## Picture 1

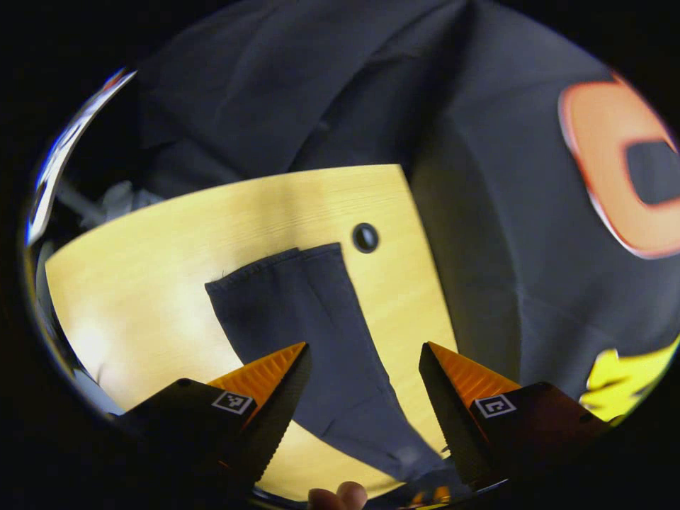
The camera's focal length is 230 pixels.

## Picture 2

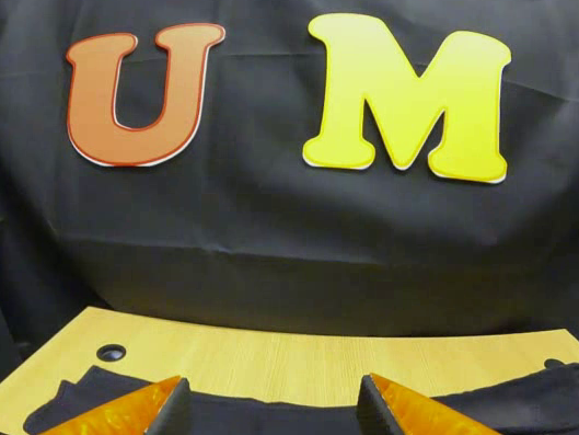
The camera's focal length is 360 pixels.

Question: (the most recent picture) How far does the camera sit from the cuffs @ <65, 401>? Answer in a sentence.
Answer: The distance between the lens and the cuffs @ <65, 401> is 35.3 centimetres.

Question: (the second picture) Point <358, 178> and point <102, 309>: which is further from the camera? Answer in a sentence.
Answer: Of the two, point <358, 178> and point <102, 309>, the farther is point <102, 309>.

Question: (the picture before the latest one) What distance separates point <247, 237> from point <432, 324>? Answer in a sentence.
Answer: In the real scene, point <247, 237> and point <432, 324> are separated by 41.8 centimetres, point to point.

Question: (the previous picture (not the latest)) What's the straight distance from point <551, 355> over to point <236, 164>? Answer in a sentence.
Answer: The vector from point <551, 355> to point <236, 164> has a length of 103.3 centimetres.

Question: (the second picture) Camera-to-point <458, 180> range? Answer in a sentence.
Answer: The depth of point <458, 180> is 52.1 centimetres.

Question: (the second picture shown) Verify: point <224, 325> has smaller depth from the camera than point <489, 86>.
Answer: no

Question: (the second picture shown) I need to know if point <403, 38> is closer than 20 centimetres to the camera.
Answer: no

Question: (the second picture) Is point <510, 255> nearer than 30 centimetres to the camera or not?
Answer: no

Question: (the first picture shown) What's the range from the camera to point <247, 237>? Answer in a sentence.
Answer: Looking through the camera, point <247, 237> is about 31.8 centimetres away.

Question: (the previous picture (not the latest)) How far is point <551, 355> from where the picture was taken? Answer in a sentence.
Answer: From where the picture was taken, point <551, 355> is about 21.9 centimetres away.

